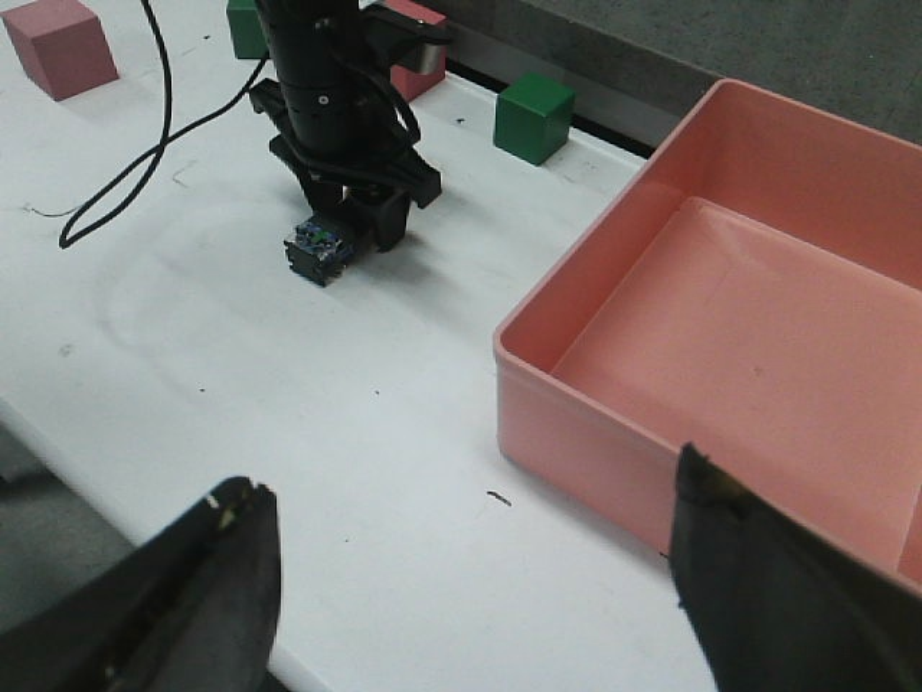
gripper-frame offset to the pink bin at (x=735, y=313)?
19.1cm right, 9.5cm down, 37.8cm forward
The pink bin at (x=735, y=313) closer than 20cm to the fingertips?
No
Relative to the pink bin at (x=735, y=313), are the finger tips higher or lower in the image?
Lower
